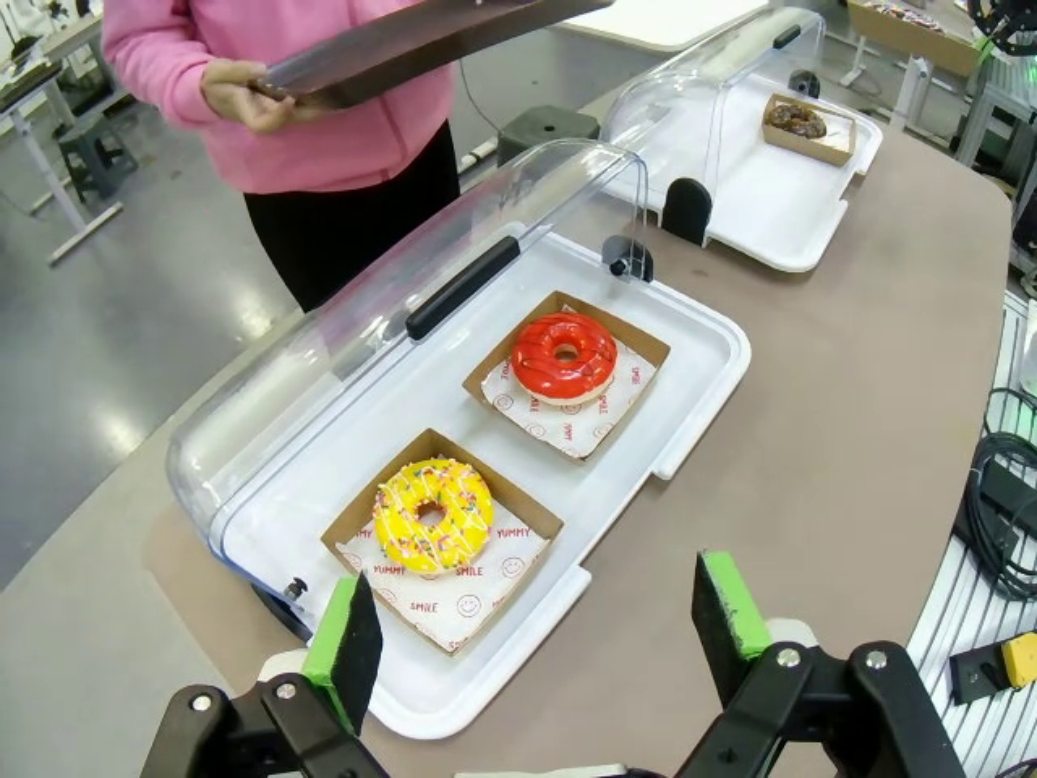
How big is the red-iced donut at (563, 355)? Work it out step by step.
True span ≈ 8.9 cm
Edge pixels: (512, 359), (614, 359)
Span in the image = 614 - 512 = 102 px
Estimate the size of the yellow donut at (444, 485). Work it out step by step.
True span ≈ 9.1 cm
Edge pixels: (373, 516), (491, 516)
Span in the image = 491 - 373 = 118 px
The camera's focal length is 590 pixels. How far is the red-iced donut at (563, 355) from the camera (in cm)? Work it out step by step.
Depth = focal length · true span / span in the image = 590 · 8.9 / 102 = 51.5 cm
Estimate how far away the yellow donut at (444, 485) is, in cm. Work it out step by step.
Depth = focal length · true span / span in the image = 590 · 9.1 / 118 = 45.5 cm
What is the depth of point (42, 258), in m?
2.17
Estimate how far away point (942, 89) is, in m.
2.58
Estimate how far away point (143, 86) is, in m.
0.48
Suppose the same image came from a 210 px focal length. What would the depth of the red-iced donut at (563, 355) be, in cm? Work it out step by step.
Depth = focal length · true span / span in the image = 210 · 8.9 / 102 = 18.3 cm
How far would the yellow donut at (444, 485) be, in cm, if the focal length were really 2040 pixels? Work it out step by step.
Depth = focal length · true span / span in the image = 2040 · 9.1 / 118 = 157.3 cm
